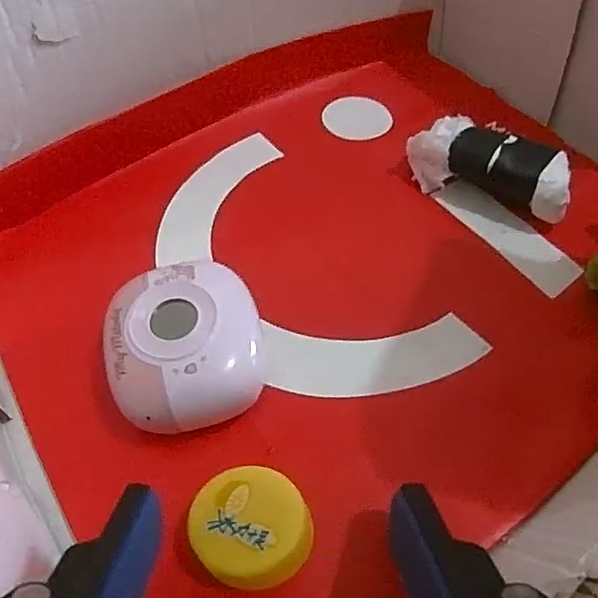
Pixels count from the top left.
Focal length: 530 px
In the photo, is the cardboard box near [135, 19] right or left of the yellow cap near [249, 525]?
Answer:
Left
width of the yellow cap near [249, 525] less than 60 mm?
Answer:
Yes
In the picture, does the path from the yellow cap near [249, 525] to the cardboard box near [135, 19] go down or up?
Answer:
Up
